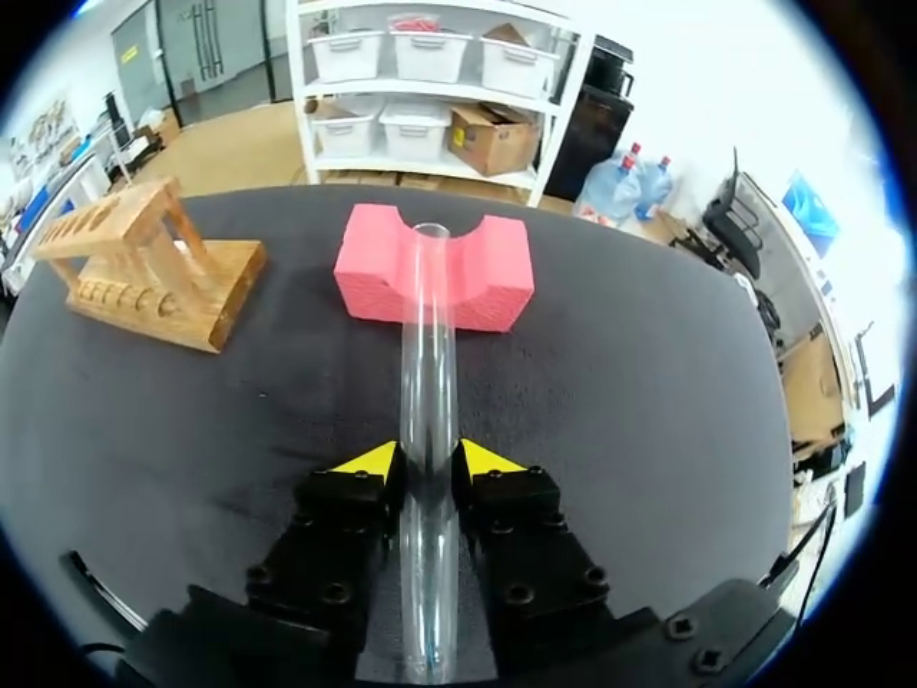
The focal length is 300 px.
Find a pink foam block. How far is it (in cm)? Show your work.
Pixel: (489, 264)
Opposite edges: (338, 258), (532, 277)
Apparent size = √((532 − 338)² + (277 − 258)²) = 195 px
True size ≈ 8.1 cm
Distance from the camera = focal length × true size ÷ apparent size = 300 × 8.1 ÷ 195 = 12.5 cm
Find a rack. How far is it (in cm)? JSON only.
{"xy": [552, 113], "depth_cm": 94.4}
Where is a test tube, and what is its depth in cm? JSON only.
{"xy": [427, 337], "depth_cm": 11.5}
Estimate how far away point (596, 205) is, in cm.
118.9
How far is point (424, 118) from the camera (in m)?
1.057
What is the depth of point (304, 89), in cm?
87.2
